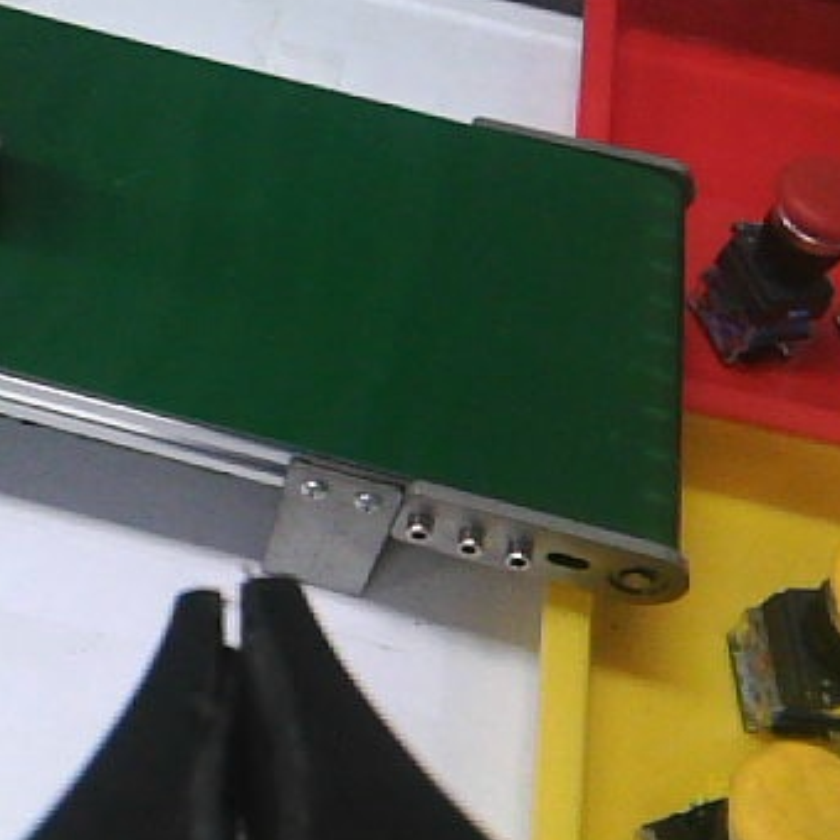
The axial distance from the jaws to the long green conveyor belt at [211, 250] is 27.2 centimeters.
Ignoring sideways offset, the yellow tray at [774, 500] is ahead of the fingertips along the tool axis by 27.8 centimeters.
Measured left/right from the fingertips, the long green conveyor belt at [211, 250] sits 0.7 centimeters left.
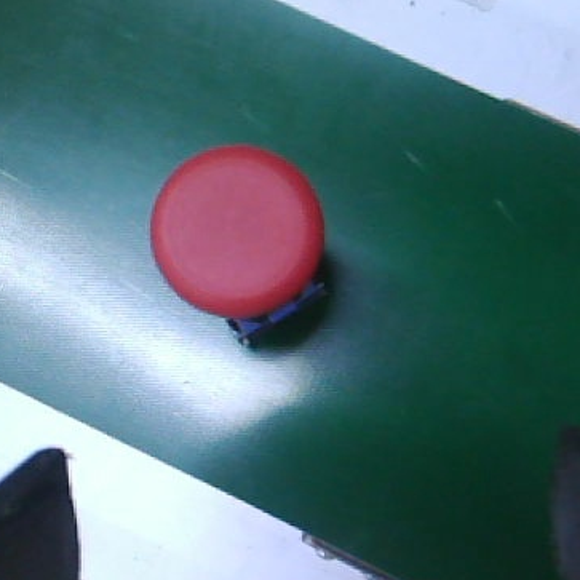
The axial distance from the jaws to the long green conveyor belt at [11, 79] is 16.6 centimeters.
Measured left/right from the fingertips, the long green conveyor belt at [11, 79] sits 9.7 centimeters left.
